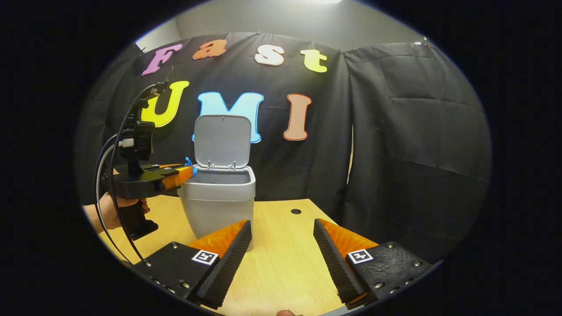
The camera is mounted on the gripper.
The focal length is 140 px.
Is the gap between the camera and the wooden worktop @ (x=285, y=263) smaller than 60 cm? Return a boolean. true
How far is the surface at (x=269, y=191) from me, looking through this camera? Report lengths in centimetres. Somewhere near 80.0 cm.
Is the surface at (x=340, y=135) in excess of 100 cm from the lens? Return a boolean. false
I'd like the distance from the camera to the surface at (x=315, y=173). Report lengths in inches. I'd say 33.4 in.
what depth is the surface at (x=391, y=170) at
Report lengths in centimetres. Depth: 55.1 cm.
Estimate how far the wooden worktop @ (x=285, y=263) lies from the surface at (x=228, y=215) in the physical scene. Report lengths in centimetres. I get 24.2 cm.
